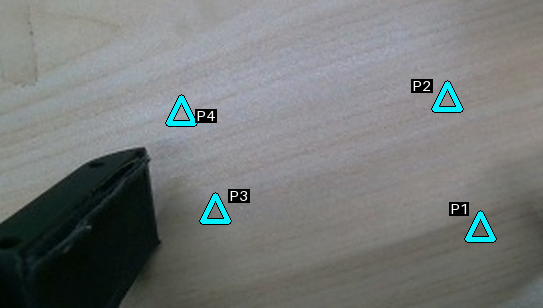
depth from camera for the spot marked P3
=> ~104 millimeters
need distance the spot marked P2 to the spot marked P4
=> ~71 millimeters
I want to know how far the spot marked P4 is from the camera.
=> ~111 millimeters
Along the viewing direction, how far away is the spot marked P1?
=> ~95 millimeters
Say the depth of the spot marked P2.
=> ~103 millimeters
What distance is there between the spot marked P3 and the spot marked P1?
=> ~66 millimeters
